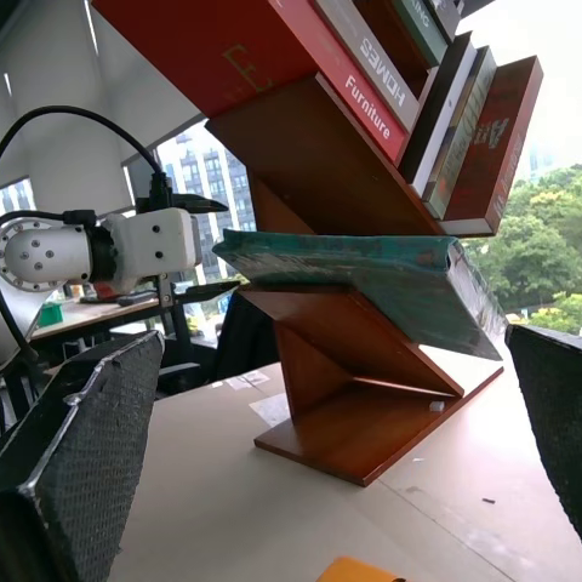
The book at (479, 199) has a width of 4.1 centimeters.
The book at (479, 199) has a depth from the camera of 37.9 centimeters.
